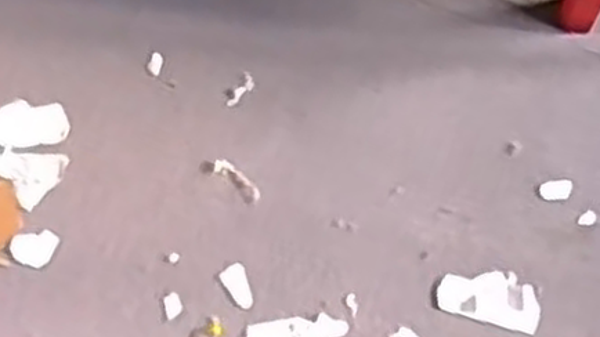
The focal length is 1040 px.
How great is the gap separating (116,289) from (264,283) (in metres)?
0.177

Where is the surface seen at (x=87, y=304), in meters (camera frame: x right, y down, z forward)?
(-0.253, 0.162, 1.243)

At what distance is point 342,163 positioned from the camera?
51.37 inches

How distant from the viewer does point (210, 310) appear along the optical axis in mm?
1245

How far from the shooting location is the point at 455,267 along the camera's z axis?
1258 millimetres

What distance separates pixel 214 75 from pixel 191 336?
0.336m

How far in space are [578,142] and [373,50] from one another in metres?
0.287

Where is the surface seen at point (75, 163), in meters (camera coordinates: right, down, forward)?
(-0.281, -0.006, 1.295)

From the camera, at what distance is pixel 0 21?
1386 mm

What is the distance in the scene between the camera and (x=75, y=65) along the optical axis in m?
1.346

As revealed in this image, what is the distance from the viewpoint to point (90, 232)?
1268 mm

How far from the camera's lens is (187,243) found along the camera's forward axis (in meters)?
1.273

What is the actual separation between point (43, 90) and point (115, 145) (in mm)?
128

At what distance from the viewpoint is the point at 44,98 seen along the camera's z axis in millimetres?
1325

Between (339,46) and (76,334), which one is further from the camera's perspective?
(339,46)

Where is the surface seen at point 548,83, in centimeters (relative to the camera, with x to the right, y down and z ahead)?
(31.7, -10.8, 131.8)

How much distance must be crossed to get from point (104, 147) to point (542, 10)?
0.598 meters

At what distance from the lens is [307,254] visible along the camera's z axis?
1.269 m

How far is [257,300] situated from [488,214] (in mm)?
301
